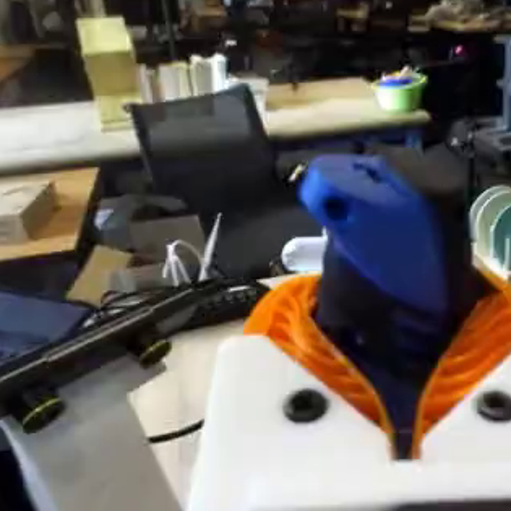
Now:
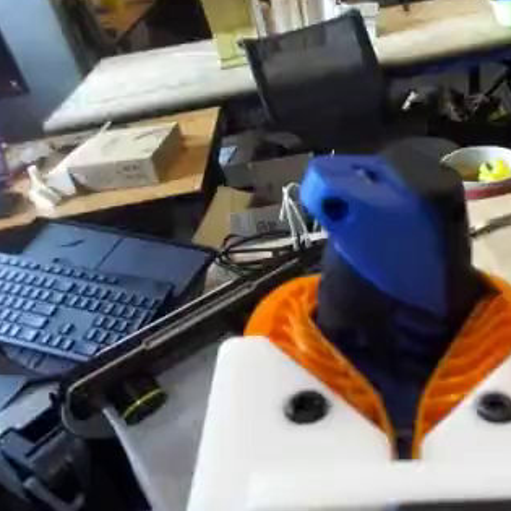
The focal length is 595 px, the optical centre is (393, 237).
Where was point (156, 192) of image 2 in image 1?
[24, 250]
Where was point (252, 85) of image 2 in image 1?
[135, 148]
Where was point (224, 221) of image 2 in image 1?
[102, 279]
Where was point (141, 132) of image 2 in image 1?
[10, 188]
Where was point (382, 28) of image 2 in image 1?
[270, 103]
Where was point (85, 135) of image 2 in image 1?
out of view
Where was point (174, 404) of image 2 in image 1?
[69, 417]
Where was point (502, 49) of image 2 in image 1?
[384, 130]
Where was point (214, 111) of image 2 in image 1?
[92, 171]
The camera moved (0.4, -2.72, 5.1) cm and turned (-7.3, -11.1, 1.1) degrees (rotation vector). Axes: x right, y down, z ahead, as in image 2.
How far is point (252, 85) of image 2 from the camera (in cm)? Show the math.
Same point in image 1: (135, 148)
Lens distortion: small
Corrected for the turn = (135, 148) rotated by (7.3, 11.1, -1.1) degrees = (256, 80)
Shift in y = 80 - 85 = -5 px, too small to triangulate
Estimated depth ≈ 192.4 cm
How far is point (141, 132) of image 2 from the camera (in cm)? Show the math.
Same point in image 1: (10, 188)
Lens distortion: small
Corrected for the turn = (10, 188) rotated by (7.3, 11.1, -1.1) degrees = (150, 125)
Shift in x = 150 - 141 = 9 px, too small to triangulate
Estimated depth ≈ 149.8 cm
